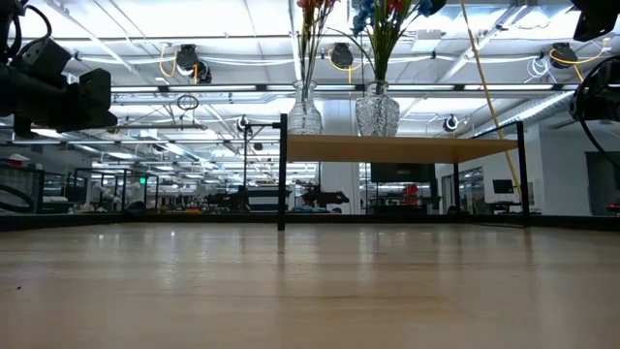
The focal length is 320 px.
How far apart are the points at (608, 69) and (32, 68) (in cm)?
84.6
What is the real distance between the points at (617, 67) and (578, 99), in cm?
8.6
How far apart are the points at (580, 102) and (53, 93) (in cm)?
84.3
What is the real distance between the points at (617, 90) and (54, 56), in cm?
88.8
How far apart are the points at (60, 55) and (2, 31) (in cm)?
6.7
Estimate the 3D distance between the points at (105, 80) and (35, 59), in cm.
8.8
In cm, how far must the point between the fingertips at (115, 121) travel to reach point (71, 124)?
6.5
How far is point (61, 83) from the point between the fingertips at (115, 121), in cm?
10.4
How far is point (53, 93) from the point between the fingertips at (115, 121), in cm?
11.0
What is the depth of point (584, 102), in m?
0.567
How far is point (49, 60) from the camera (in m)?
0.416
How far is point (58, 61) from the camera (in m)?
0.426
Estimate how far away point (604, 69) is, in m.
0.527
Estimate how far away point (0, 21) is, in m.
0.359
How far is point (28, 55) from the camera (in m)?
0.420
